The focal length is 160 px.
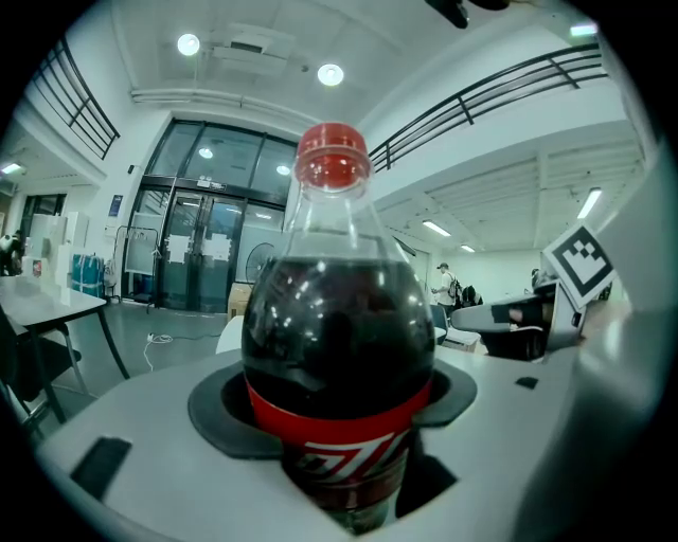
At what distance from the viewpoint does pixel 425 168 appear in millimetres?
1867

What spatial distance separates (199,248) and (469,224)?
639.7 cm

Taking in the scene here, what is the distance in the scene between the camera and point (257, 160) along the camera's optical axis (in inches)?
124.10

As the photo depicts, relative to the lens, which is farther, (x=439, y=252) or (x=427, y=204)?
(x=439, y=252)

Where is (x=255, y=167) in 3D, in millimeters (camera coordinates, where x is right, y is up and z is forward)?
(-1952, 2366, 3148)

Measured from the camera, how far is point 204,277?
9.022ft

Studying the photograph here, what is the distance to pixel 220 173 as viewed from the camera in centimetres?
275.9

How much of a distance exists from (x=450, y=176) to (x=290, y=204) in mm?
3128

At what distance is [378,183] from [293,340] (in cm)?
336.1

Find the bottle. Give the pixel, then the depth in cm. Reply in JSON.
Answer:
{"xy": [336, 349], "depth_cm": 6.8}

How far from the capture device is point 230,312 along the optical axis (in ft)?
7.74

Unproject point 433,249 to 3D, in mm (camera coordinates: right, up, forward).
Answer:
(3460, 688, 5312)

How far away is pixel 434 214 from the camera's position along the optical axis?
3271mm

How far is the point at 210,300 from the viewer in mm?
2798

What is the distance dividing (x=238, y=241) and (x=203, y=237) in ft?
2.50

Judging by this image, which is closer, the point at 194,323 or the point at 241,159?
the point at 194,323

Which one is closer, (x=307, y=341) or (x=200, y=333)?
(x=307, y=341)

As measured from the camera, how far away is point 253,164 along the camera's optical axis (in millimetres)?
3117
